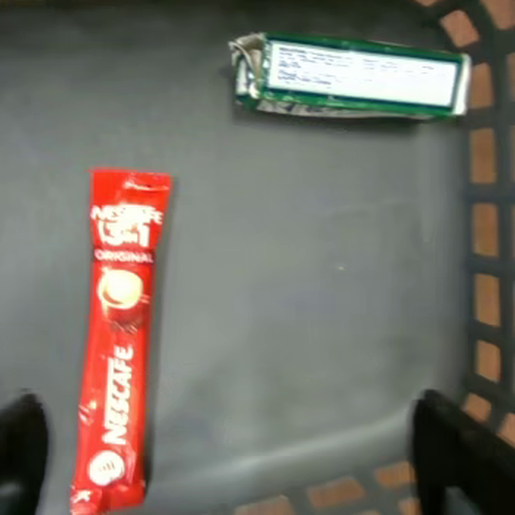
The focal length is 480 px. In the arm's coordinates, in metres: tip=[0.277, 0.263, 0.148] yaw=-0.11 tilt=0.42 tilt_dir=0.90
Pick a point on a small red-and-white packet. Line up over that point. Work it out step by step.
Small red-and-white packet: at (129, 192)
Spot straight below the gripper: (164, 293)
Gap right in the picture ≈ -0.015 m
Gap up in the picture ≈ 0.046 m
Picture right, in the arm's axes = (cos(yaw), sin(yaw)) = (cos(-0.11), sin(-0.11)) = (0.994, -0.110)
Picture up, in the arm's axes = (-sin(yaw), cos(yaw)) = (0.110, 0.994)
Move = gap right × picture right + gap up × picture up = -0.015 × (0.994, -0.110) + 0.046 × (0.110, 0.994) = (-0.010, 0.047) m
Goal = tip + move = (0.277, 0.263) + (-0.010, 0.047) = (0.267, 0.310) m
Distance to move = √((-0.010)² + 0.047²) = 0.048 m
Lined up already (within 0.02 m)? 0.048 ≥ 0.02, so no
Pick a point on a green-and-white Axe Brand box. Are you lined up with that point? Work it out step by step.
Green-and-white Axe Brand box: at (306, 74)
Spot straight below the gripper: (164, 293)
Gap right in the picture ≈ 0.054 m
Gap up in the picture ≈ 0.094 m
Picture right, in the arm's axes = (cos(yaw), sin(yaw)) = (cos(-0.11), sin(-0.11)) = (0.994, -0.110)
Picture up, in the arm's axes = (-sin(yaw), cos(yaw)) = (0.110, 0.994)
Move = gap right × picture right + gap up × picture up = 0.054 × (0.994, -0.110) + 0.094 × (0.110, 0.994) = (0.064, 0.087) m
Goal = tip + move = (0.277, 0.263) + (0.064, 0.087) = (0.341, 0.350) m
Distance to move = √(0.064² + 0.087²) = 0.108 m
Lined up (within 0.02 m)? 0.108 ≥ 0.02, so no
